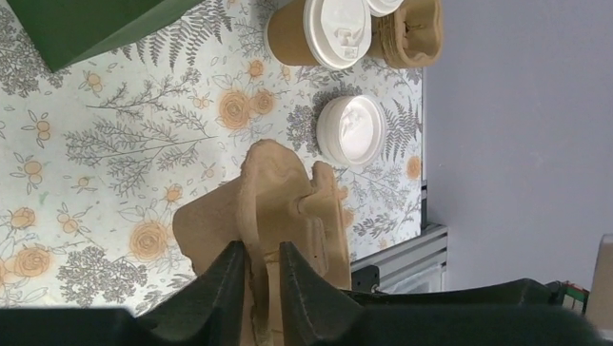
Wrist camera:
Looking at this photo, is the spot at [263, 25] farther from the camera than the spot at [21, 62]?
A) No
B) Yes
B
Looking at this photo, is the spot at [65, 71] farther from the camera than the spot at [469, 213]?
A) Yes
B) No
B
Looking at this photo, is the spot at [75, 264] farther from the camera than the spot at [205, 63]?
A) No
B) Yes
A
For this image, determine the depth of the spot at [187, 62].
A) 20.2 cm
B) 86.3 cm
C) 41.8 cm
C
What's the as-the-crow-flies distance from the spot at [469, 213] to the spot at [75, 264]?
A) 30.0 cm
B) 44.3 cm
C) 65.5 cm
C
